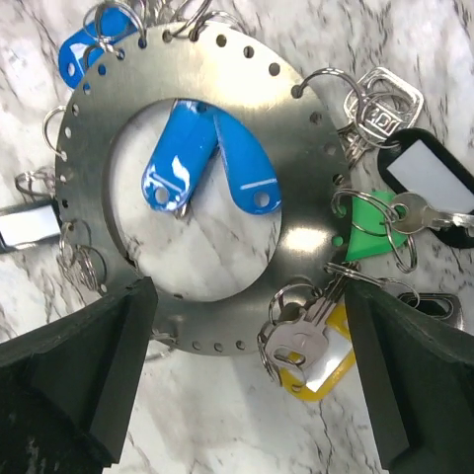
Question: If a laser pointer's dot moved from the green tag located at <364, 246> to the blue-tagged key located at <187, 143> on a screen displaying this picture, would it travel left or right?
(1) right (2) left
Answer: 2

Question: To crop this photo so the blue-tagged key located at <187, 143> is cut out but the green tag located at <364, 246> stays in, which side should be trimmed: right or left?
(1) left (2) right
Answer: 1

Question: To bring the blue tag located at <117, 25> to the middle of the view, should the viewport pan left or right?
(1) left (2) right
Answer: 1

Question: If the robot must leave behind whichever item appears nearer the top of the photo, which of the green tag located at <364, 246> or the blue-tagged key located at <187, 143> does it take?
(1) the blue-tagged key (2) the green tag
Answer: 2

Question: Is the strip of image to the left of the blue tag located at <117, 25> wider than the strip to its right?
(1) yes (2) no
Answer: 2

